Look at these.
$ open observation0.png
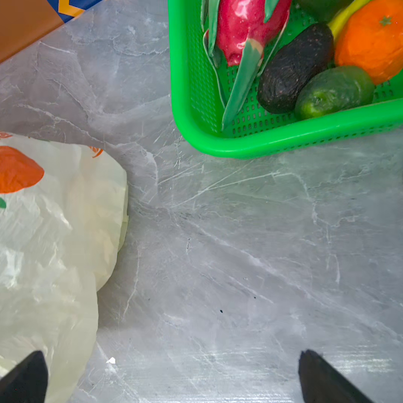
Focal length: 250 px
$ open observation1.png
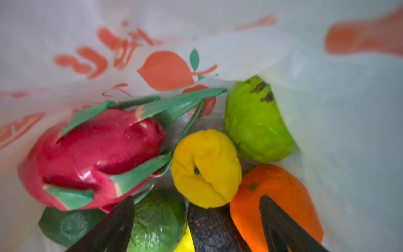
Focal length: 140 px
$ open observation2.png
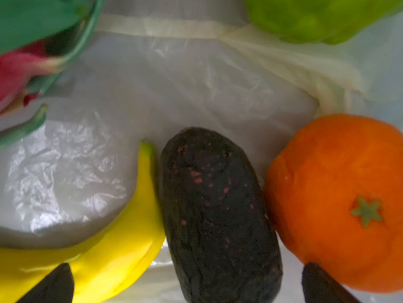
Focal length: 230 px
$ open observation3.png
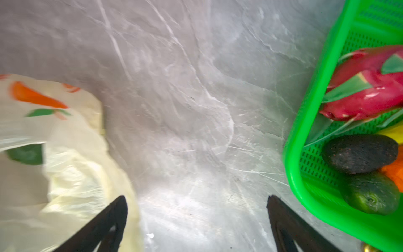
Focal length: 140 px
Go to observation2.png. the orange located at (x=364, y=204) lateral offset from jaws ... 2.7 inches right
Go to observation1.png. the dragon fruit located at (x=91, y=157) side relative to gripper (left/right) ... Left
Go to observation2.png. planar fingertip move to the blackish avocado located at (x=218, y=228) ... 0.5 inches right; 0.6 inches up
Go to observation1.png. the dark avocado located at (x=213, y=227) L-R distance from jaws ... 0.6 inches right
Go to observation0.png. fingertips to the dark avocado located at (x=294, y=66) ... 11.1 inches
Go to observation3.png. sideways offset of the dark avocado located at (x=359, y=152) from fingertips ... 9.4 inches right
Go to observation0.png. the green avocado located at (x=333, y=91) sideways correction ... 5.8 inches right
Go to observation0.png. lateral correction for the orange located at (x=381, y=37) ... Right
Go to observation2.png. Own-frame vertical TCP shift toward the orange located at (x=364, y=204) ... Up
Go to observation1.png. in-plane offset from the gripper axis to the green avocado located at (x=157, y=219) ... 1.5 inches left; 2.1 inches down
